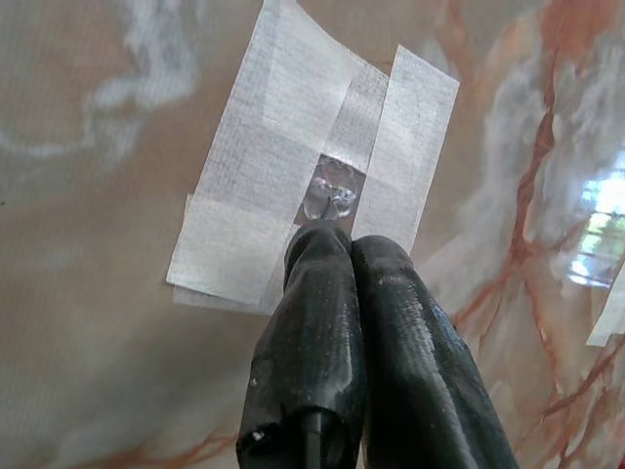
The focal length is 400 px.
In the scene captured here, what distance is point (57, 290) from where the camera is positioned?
0.348 feet

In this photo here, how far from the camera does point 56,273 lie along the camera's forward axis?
0.105 m

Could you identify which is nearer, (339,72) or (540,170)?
(339,72)

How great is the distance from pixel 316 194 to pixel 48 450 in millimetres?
113

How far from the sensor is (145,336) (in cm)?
12.1

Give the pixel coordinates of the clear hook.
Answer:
(333,193)

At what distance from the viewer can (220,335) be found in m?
0.133

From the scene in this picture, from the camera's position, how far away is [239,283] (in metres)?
0.132

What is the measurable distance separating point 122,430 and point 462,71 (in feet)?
0.591

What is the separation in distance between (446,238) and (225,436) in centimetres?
12.1

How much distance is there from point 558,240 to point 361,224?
139 millimetres

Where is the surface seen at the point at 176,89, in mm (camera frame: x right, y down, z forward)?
(-37, -39, 108)

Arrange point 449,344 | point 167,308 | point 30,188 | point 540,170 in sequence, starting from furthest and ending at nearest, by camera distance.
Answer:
1. point 540,170
2. point 167,308
3. point 30,188
4. point 449,344

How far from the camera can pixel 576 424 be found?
298 mm

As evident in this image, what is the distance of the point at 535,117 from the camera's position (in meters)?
0.183

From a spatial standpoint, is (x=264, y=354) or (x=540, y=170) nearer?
(x=264, y=354)

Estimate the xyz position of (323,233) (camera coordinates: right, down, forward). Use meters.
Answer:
(0.003, 0.001, 0.092)

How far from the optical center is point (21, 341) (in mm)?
105
